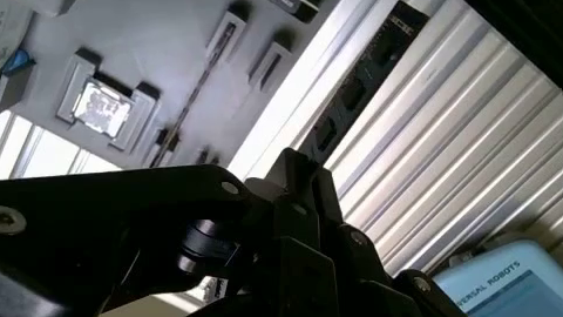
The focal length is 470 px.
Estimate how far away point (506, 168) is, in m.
0.384
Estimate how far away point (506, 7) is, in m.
0.190
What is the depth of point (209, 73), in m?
0.338
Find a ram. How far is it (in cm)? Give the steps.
Pixel: (363, 82)
Edge pixels: (312, 156), (414, 9)
Apparent span = sqrt((414 - 312)**2 + (156 - 9)**2) = 179 px
Physical span ~ 5.5 cm
Depth = focal length * physical span / apparent span = 470 * 5.5 / 179 = 14.4 cm
